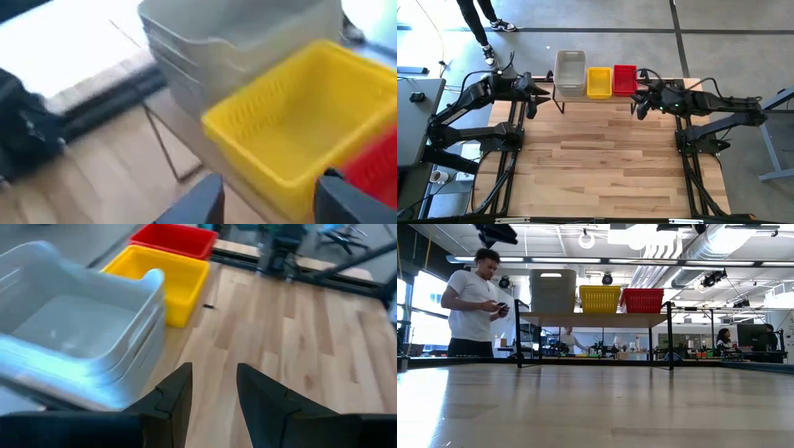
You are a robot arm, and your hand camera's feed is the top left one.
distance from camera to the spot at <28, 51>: 106.9 centimetres.
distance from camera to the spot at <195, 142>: 43.0 centimetres.
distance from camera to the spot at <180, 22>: 49.4 centimetres.
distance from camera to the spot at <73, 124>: 74.2 centimetres.
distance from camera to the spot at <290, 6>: 53.4 centimetres.
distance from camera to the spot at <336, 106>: 38.9 centimetres.
